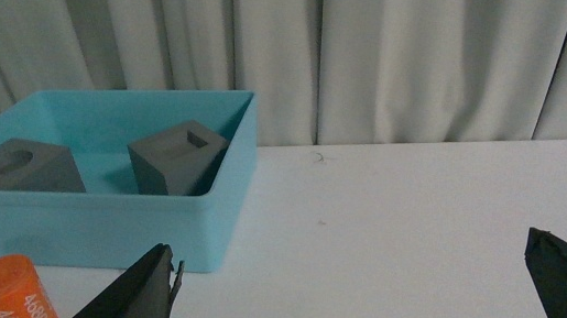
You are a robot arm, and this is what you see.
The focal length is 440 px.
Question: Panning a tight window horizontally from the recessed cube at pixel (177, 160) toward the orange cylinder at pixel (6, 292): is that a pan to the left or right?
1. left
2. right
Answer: 1.

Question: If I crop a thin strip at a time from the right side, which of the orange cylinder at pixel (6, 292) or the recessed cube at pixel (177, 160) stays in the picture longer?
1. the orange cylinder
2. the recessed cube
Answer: 1.

